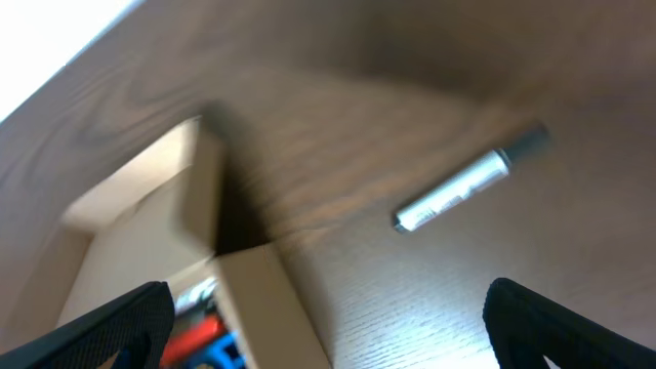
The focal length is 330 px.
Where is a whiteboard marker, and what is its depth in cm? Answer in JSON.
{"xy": [488, 169], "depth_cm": 27.6}
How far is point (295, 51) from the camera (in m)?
0.33
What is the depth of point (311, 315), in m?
0.32
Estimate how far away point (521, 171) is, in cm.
26.8
